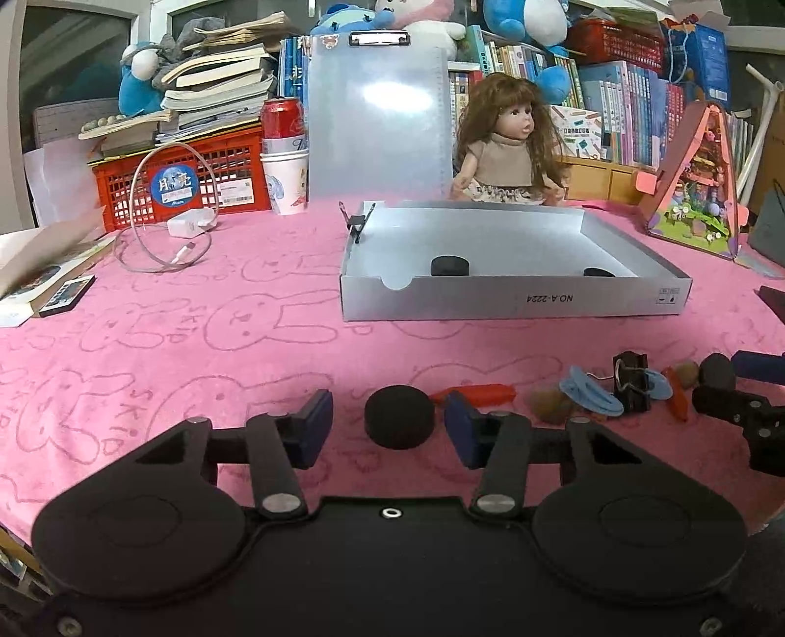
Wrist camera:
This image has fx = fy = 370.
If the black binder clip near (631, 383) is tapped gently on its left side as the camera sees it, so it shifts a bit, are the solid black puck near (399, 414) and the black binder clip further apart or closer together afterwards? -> further apart
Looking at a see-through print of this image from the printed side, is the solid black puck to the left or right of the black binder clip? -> left
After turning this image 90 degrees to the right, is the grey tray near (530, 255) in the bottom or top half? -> bottom
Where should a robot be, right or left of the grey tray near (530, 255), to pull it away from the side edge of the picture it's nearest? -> left
